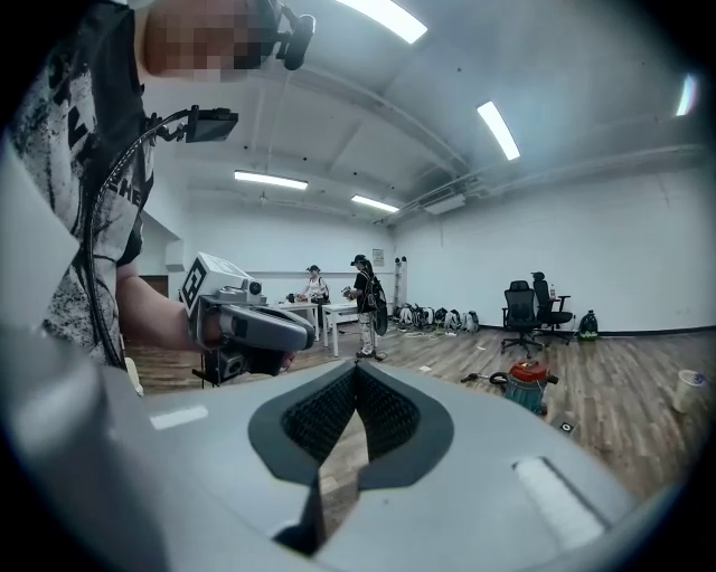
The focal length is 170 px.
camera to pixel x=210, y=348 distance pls Approx. 0.15 meters.
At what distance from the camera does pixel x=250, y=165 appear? Approx. 2.43 meters.
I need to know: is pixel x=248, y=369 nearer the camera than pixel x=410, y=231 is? Yes.
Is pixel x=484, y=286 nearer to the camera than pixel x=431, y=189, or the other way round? Pixel x=484, y=286.
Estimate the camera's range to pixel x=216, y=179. Approx. 2.58 meters.
